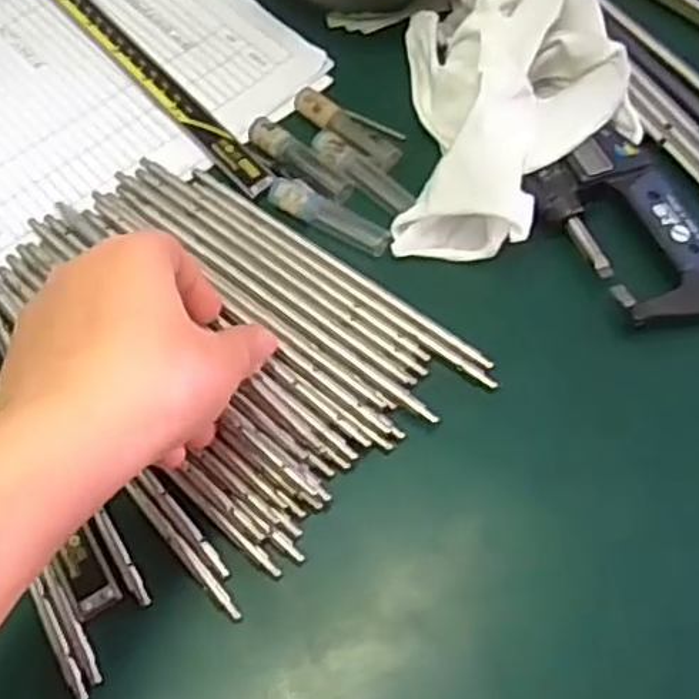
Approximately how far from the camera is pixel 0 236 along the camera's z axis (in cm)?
37.5

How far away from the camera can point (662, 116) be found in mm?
398

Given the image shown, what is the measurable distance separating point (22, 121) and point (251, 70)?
114 millimetres

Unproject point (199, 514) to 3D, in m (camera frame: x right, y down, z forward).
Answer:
(-0.056, 0.059, 0.319)

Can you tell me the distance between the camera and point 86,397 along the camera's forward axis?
221 millimetres

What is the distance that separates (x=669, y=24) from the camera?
1.472 ft

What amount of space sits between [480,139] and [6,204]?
0.21m

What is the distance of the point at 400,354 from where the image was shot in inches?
13.70

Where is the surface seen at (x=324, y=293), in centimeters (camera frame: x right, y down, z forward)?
(-1.1, -2.5, 35.9)

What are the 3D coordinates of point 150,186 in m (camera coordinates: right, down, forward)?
(-0.091, -0.075, 0.385)

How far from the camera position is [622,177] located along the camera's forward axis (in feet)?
1.24

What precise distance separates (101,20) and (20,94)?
2.29 inches

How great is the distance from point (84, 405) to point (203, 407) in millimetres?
43

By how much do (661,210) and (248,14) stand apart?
228mm

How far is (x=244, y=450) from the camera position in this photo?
323 mm

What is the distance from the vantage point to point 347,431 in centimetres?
33.1

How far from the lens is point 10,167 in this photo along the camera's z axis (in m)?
0.39
